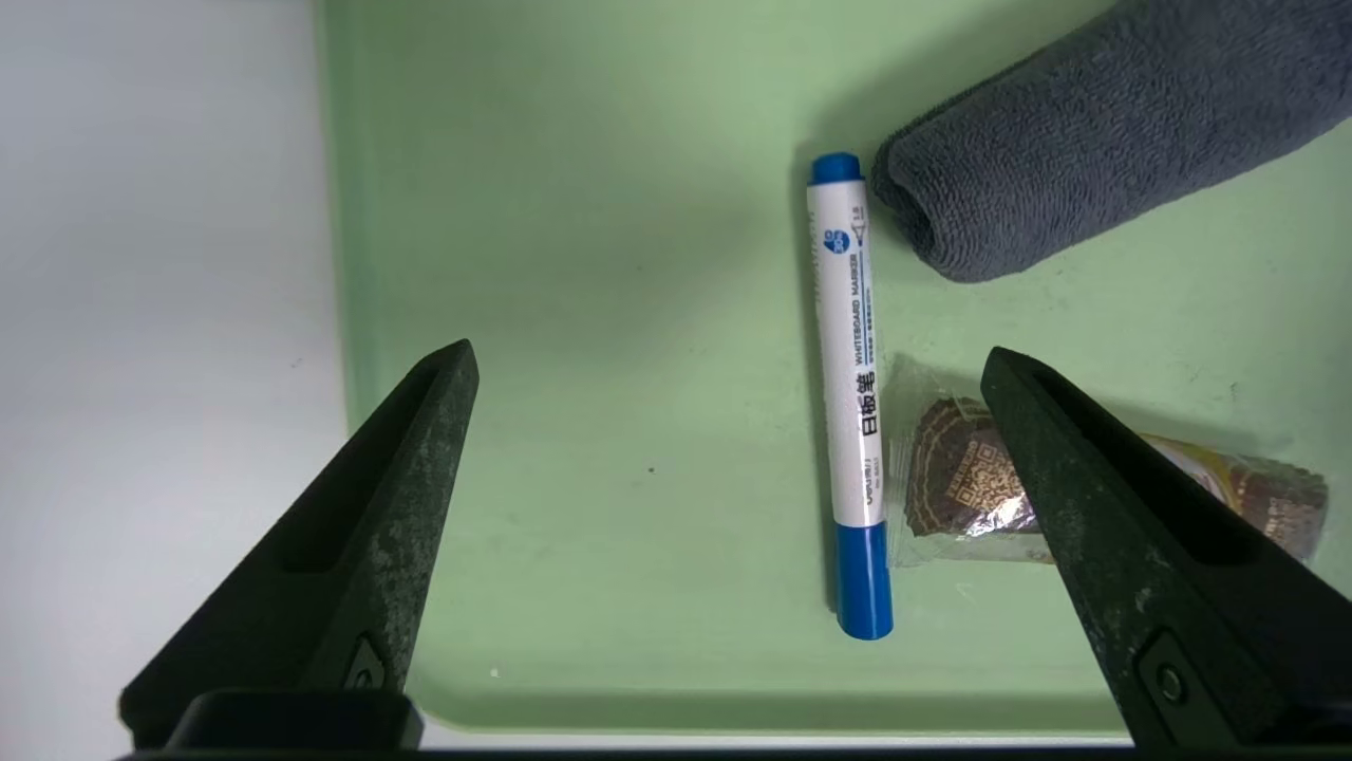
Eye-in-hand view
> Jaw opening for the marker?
15 mm
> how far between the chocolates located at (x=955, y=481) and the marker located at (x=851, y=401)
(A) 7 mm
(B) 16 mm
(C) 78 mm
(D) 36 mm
D
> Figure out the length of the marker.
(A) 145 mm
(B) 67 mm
A
